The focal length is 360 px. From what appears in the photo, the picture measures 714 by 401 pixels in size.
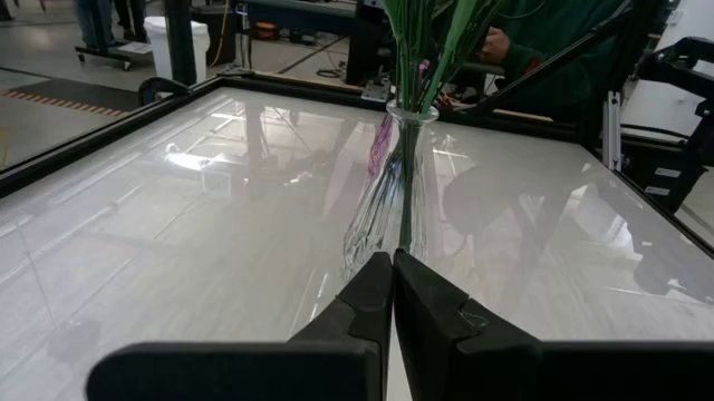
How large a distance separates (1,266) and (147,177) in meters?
0.162

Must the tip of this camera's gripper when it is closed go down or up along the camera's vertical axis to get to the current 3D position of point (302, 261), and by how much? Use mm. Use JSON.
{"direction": "down", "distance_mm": 33}

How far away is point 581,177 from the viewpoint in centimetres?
59.3

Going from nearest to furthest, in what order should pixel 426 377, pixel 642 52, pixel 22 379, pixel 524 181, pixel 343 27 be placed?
pixel 426 377 → pixel 22 379 → pixel 524 181 → pixel 642 52 → pixel 343 27

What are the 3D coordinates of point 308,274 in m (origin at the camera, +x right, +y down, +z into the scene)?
(-0.045, 0.062, 0.319)

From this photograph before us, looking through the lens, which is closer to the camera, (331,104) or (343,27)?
(331,104)

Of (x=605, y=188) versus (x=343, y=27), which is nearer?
(x=605, y=188)

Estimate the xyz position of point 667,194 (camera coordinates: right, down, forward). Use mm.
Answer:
(664, -23, 771)

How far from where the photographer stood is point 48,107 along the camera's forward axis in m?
2.914

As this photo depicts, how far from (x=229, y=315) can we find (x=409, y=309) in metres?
0.227

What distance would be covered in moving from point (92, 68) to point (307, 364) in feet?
16.428

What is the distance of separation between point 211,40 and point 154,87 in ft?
11.233

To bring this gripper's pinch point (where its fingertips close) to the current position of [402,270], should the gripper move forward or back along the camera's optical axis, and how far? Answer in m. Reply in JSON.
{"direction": "back", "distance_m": 0.019}

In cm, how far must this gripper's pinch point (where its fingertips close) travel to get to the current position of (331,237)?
26.1

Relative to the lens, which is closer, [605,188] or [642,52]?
[605,188]

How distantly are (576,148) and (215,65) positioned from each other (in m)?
3.659

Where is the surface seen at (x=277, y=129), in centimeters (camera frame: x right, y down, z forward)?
(-13.6, -12.3, 59.2)

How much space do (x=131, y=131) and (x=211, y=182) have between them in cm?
18.5

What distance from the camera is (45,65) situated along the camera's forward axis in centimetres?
376.6

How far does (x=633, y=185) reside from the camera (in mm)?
587

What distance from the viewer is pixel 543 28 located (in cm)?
87.9

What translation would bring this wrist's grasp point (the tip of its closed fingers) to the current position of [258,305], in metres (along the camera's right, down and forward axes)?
(-0.090, 0.060, 0.172)

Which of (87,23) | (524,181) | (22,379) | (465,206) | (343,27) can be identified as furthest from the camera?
(87,23)

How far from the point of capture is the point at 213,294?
0.285m

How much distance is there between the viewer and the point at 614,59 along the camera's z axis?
655 millimetres

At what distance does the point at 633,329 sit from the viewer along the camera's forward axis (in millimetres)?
316

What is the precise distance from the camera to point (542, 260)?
0.386 metres
